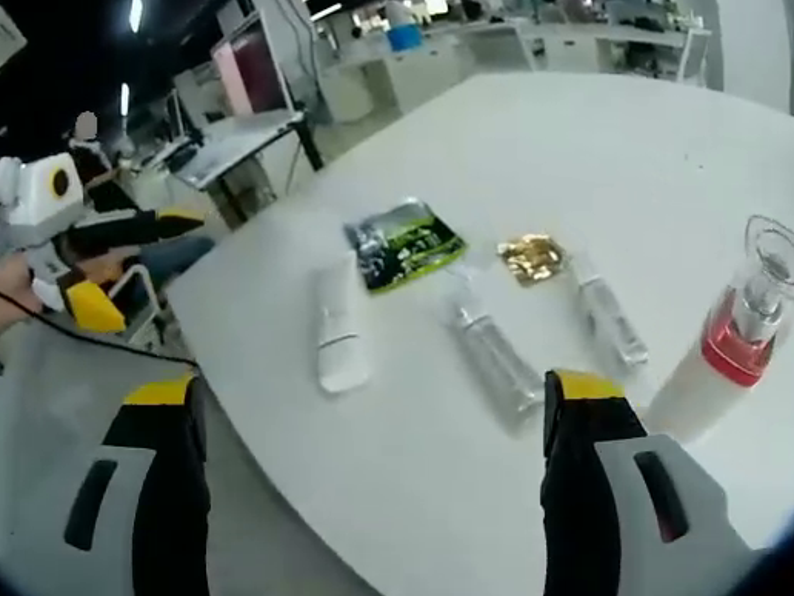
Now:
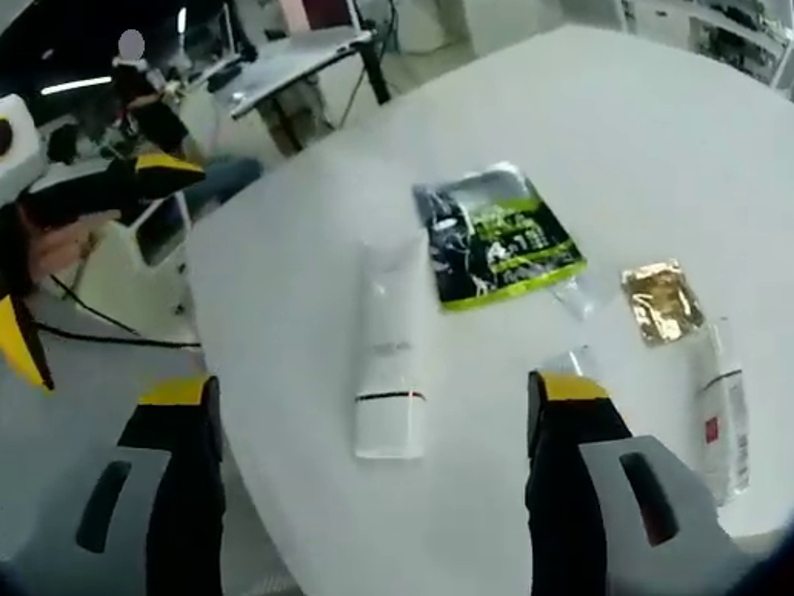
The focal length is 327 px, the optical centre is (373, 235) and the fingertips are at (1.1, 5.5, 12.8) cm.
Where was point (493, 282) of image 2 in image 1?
[403, 272]
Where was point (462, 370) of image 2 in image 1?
[388, 327]
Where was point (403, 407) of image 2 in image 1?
[351, 346]
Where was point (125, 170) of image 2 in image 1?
[148, 217]
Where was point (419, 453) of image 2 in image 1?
[365, 378]
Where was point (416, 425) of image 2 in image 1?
[359, 356]
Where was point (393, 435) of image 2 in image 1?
[345, 365]
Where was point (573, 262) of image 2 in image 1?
[459, 248]
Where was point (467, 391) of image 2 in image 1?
[393, 338]
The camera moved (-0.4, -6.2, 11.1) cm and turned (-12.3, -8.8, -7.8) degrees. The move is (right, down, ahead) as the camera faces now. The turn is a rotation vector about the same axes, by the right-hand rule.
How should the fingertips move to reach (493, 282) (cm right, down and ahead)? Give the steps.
In image 1: (403, 272)
Lens distortion: small
Corrected for the turn = (403, 272) rotated by (12.3, 8.8, 7.8) degrees = (454, 209)
Parallax in y = 209 - 282 = -73 px
Pixels from centre = 209 - 235 = -26 px
Depth = (focal length * move down - pixels from centre * move ahead) / parallax = (327 * (-6.2) - (-26) * 11.1) / (-73) = (-2027.4 - (-288.6)) / (-73) = -1738.8 / (-73) = 23.8 cm
Right of the camera: about 9.3 cm
Down from the camera: about 3.6 cm
Offset = (right, down, depth) - fingertips = (9.3, 3.6, 23.8) - (1.1, 5.5, 12.8) = (8.2, -1.9, 11.0) cm
Is that point where the fingertips would close? no
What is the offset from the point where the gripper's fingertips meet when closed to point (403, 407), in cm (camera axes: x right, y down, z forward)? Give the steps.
In image 1: (351, 346)
Lens distortion: too large to triangulate
Estimated depth: about 16.3 cm
Right of the camera: about 1.7 cm
Down from the camera: about 9.5 cm
Offset = (right, down, depth) - fingertips = (1.7, 9.5, 16.3) - (1.1, 5.5, 12.8) = (0.6, 4.0, 3.5) cm
Is that point where the fingertips would close? no
